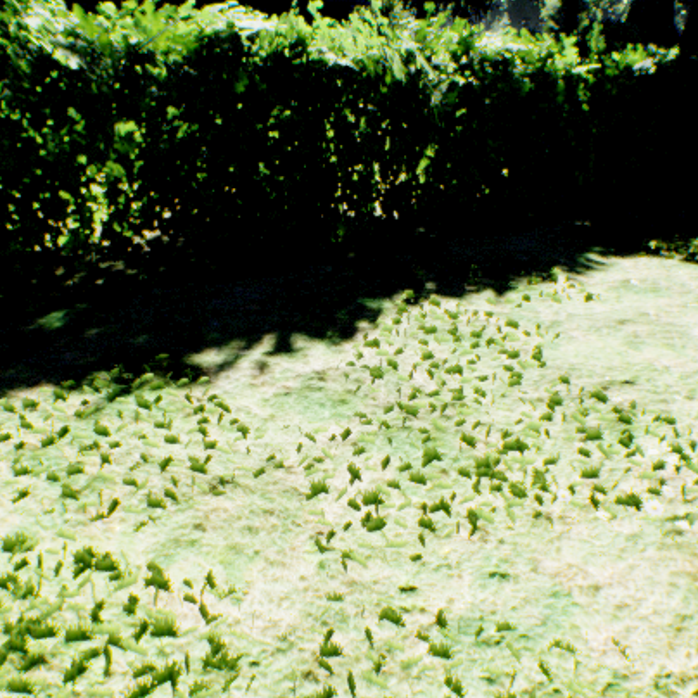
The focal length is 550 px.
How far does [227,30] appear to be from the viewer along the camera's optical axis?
5072 mm

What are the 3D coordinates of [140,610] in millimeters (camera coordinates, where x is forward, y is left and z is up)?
(2362, 926, -1168)

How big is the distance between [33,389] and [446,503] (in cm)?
279

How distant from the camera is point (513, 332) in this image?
4.55m

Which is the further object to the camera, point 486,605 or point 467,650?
point 486,605

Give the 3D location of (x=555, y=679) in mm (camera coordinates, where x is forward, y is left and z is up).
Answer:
(2185, -829, -1340)

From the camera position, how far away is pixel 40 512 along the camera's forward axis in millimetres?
2757

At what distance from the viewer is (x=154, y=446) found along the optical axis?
130 inches

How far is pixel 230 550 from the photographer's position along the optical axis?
2736 millimetres

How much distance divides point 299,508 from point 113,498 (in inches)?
40.3

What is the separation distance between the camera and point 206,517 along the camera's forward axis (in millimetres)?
2919

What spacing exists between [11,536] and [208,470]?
3.43 feet

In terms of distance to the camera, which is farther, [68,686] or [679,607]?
[679,607]

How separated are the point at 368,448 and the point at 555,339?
2.16 meters

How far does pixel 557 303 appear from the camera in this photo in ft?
18.2

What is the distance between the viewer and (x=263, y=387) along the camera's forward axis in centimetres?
398

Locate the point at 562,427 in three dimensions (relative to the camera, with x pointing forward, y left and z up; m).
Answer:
(3.68, -1.41, -0.53)

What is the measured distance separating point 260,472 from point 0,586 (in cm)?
140

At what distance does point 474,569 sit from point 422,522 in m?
0.36

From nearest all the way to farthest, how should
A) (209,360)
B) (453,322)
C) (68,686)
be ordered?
(68,686) → (209,360) → (453,322)

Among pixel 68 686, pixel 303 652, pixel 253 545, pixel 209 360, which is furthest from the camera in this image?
pixel 209 360

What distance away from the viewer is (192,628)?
7.54 ft

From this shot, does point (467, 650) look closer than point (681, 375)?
Yes
